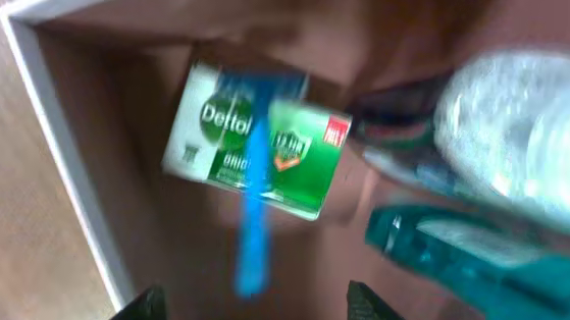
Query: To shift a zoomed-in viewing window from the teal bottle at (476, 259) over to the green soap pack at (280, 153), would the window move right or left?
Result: Left.
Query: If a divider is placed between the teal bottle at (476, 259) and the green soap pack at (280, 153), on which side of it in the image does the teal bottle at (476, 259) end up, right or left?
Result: Right.
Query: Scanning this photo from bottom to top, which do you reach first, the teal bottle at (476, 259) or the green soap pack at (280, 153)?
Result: The teal bottle.
